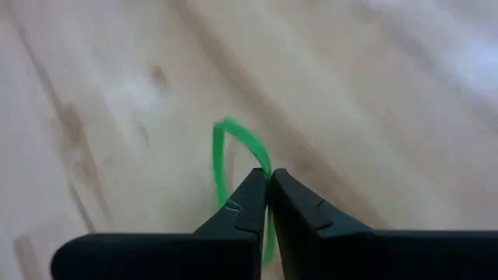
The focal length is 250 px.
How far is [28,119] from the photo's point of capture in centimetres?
17.3

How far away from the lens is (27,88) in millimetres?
181

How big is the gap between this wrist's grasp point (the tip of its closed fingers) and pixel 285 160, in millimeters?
41

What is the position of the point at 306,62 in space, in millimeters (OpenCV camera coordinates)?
(39, -50, 165)

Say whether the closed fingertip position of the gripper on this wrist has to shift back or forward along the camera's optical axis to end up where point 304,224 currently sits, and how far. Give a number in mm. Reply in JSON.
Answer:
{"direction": "back", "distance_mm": 45}

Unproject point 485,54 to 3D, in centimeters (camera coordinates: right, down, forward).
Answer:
(14.7, -5.2, 15.4)

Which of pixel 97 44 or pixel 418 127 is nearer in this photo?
pixel 418 127

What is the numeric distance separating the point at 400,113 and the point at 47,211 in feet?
0.727

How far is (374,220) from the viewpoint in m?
0.134

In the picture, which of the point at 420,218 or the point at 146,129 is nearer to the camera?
the point at 420,218

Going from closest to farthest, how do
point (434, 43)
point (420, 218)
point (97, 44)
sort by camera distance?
point (420, 218) < point (434, 43) < point (97, 44)

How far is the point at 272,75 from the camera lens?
0.540 feet

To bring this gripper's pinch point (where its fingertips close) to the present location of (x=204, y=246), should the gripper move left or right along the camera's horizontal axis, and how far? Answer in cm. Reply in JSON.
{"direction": "left", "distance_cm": 1.6}

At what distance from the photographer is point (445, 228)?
130mm

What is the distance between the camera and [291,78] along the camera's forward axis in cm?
16.3

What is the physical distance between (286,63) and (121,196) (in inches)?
5.24

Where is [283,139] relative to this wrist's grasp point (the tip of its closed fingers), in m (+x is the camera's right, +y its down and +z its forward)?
(0.011, -0.018, 0.043)

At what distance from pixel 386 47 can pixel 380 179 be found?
0.086 meters

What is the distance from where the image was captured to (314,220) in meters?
0.064

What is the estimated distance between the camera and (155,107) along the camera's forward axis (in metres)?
0.166

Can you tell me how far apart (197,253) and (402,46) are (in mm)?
182

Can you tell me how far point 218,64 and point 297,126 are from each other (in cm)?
6.8

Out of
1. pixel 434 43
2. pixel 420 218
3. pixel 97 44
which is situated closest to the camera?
pixel 420 218

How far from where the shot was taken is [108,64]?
18.0 centimetres

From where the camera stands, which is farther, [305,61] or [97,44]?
[97,44]

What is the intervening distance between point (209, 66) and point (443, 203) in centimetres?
15.9

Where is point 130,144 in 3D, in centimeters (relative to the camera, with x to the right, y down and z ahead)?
(-7.5, 0.3, 16.1)
